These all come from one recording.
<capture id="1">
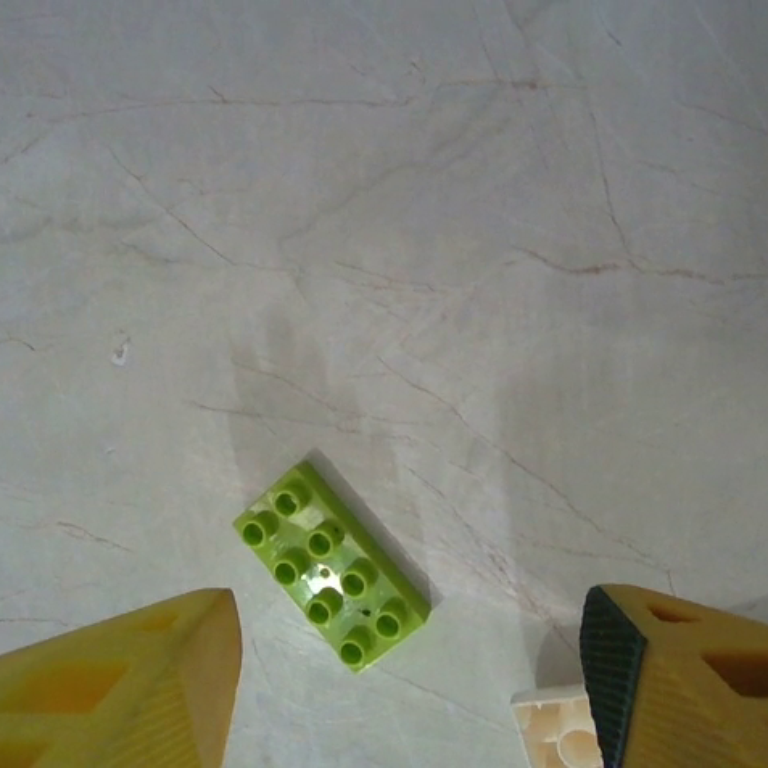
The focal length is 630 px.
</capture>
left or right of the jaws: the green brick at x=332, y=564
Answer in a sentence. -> To grasp the green brick at x=332, y=564, the jaws have to slide left.
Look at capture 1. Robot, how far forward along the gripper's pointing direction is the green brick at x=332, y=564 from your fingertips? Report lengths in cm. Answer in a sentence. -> Ignoring sideways offset, the green brick at x=332, y=564 is ahead of the fingertips along the approach axis by 8.5cm.
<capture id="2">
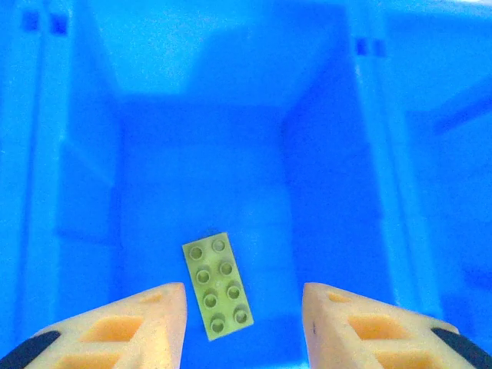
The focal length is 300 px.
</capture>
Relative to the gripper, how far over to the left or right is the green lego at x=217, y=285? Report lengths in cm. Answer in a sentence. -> The side-to-side move that centers the gripper on the green lego at x=217, y=285 is 1.7cm to the left.
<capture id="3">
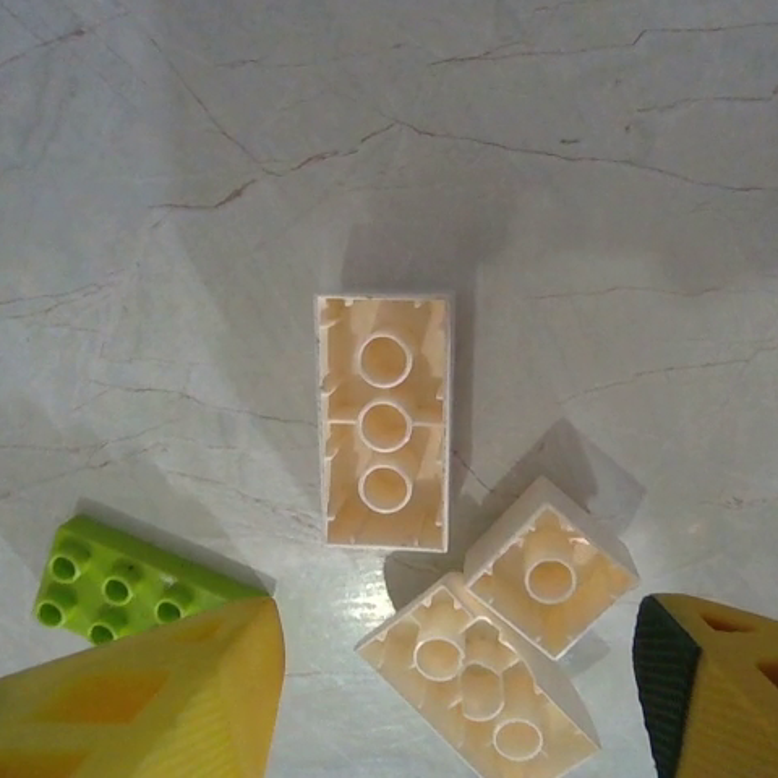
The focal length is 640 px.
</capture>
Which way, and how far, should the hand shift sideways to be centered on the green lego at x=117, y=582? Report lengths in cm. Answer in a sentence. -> I need to move sideways to line up with the green lego at x=117, y=582, and the move is 9.7cm to the left.
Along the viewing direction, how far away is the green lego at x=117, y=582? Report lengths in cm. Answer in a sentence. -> The camera sees the green lego at x=117, y=582 at a depth of 18.1cm.
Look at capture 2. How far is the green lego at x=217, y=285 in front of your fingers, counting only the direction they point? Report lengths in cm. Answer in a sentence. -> The along-axis distance from the fingertips to the green lego at x=217, y=285 works out to 8.1cm.
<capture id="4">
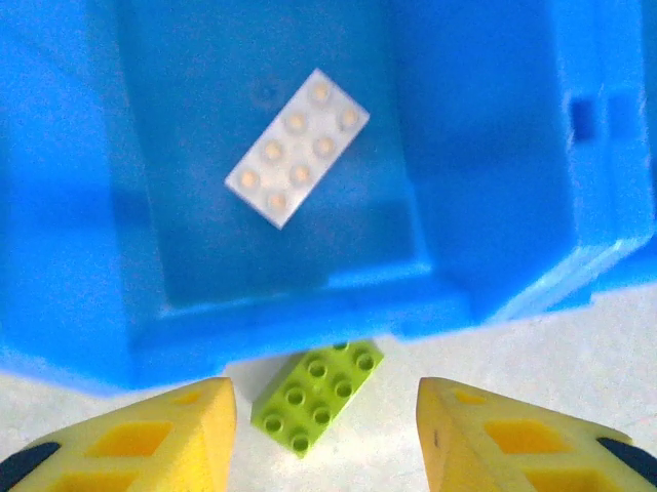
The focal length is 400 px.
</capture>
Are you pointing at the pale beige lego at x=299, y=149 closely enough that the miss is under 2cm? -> No.
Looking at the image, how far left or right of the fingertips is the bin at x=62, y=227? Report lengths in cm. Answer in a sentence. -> The side offset from the fingertips to the bin at x=62, y=227 works out to 7.3cm to the left.
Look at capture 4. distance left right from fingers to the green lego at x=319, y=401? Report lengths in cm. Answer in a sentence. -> Measured sideways from the fingers, the position of the green lego at x=319, y=401 is 0.2cm to the left.
